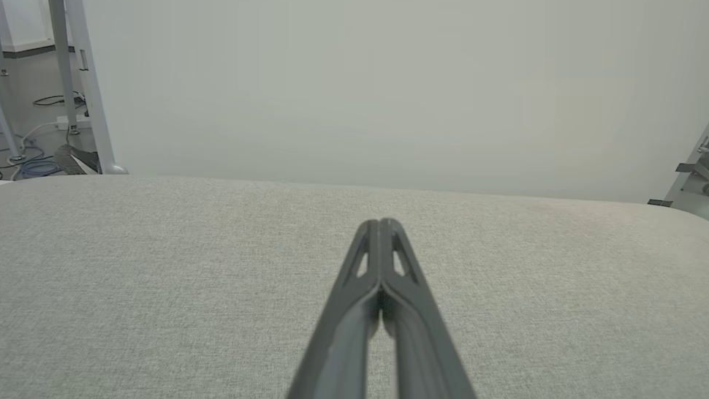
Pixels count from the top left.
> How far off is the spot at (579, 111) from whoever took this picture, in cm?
~67.1 cm.
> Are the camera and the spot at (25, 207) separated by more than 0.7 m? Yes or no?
No.
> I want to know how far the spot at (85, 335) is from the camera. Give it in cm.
~23.7 cm.
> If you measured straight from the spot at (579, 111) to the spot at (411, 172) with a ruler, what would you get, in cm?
~34.3 cm.
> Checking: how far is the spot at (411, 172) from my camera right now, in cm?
~73.1 cm.
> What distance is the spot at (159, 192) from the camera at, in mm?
~416 mm.
